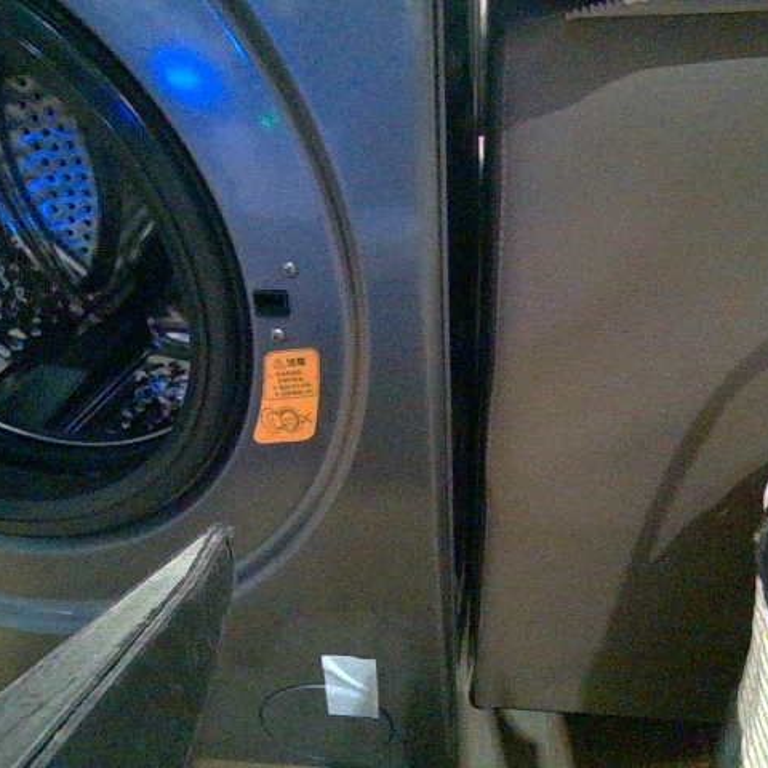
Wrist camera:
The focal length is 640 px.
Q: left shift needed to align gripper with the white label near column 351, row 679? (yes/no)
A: Yes
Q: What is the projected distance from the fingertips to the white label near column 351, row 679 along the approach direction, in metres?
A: 0.226
